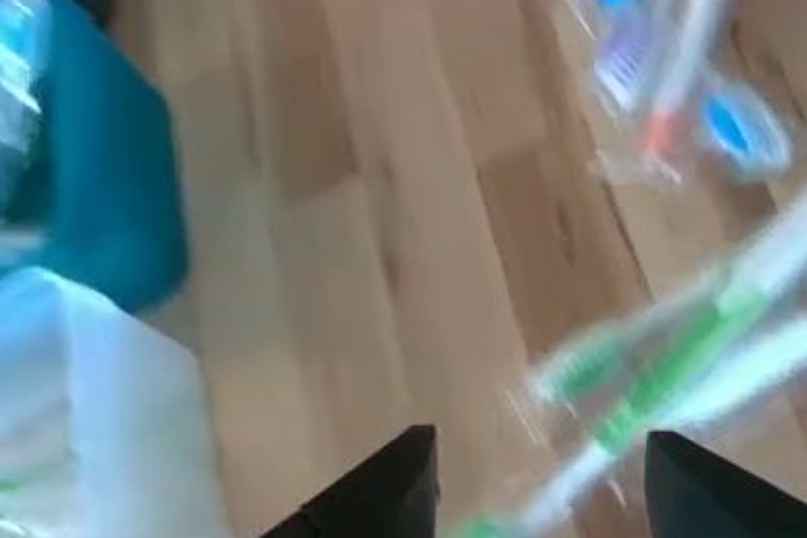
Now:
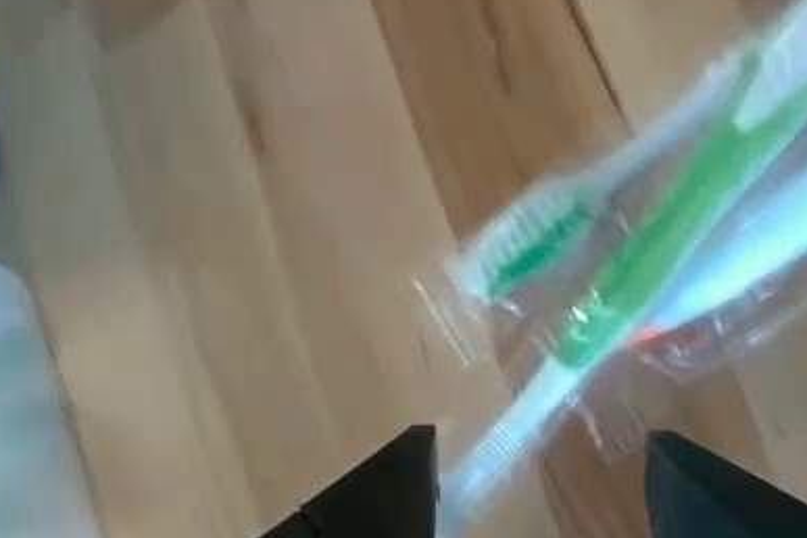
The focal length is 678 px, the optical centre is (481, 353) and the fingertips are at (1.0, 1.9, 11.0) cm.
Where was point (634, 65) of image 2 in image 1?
[656, 259]
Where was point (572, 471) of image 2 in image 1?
[601, 527]
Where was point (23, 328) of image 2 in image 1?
[193, 394]
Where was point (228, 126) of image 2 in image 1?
[371, 268]
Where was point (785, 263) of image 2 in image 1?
[746, 394]
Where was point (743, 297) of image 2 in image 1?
[721, 413]
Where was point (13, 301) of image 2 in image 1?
[193, 373]
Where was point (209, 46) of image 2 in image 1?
[364, 213]
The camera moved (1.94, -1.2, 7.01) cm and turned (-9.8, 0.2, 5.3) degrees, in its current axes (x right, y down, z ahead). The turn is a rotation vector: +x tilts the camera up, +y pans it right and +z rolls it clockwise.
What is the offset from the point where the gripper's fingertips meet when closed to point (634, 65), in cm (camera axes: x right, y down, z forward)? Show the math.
Same point in image 1: (656, 259)
Lens distortion: small
Without the rotation = (656, 259) rotated by (9.8, -0.2, -5.3) degrees = (645, 120)
Disparity in y = 120 - 65 = 55 px
Pixels from centre = 120 - 353 = -233 px
Depth = (focal length * move down - pixels from centre * move ahead) / disparity = (678 * (-1.2) - (-233) * 7.01) / 55 = (-813.6 - (-1633.33)) / 55 = 819.73 / 55 = 14.9 cm
Right of the camera = (x - centre x) * depth / focal length = (634 - 481) * 14.9 / 678 = 3.4 cm
Down from the camera = (y - centre y) * depth / focal length = (65 - 353) * 14.9 / 678 = -6.3 cm
Offset = (right, down, depth) - fingertips = (3.4, -6.3, 14.9) - (1.0, 1.9, 11.0) = (2.4, -8.2, 3.9) cm
Would the fingertips close on that exact spot? no
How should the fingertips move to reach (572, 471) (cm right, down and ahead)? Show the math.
Same point in image 1: (601, 527)
Lens distortion: small
Without the rotation = (601, 527) rotated by (9.8, -0.2, -5.3) degrees = (605, 396)
Disparity in y = 396 - 471 = -75 px
Pixels from centre = 396 - 353 = 43 px
Depth = (focal length * move down - pixels from centre * move ahead) / disparity = (678 * (-1.2) - 43 * 7.01) / (-75) = (-813.6 - 301.43) / (-75) = -1115.03 / (-75) = 14.9 cm
Right of the camera = (x - centre x) * depth / focal length = (572 - 481) * 14.9 / 678 = 2.0 cm
Down from the camera = (y - centre y) * depth / focal length = (471 - 353) * 14.9 / 678 = 2.6 cm
Offset = (right, down, depth) - fingertips = (2.0, 2.6, 14.9) - (1.0, 1.9, 11.0) = (1.0, 0.7, 3.9) cm
Would the fingertips close on that exact spot? no
